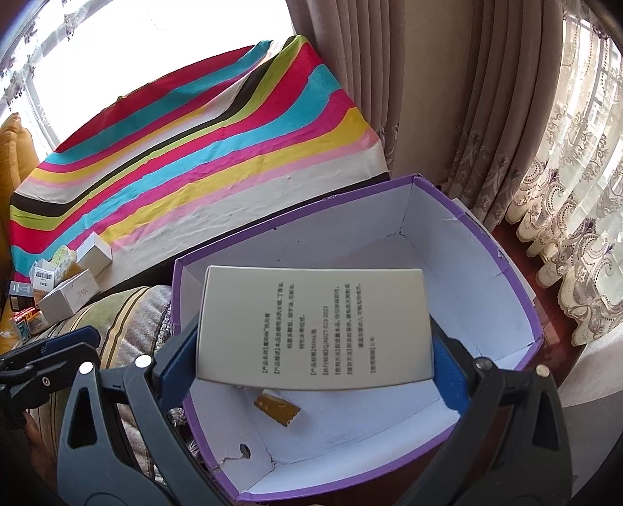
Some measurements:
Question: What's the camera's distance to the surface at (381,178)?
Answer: ~10.8 inches

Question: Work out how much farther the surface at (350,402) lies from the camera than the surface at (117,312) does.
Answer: ~2.5 inches

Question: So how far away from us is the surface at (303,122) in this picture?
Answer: ~14.5 inches

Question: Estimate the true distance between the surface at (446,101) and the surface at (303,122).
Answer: ~23.9 inches

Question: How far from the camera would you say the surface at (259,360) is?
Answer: ~3.1 inches

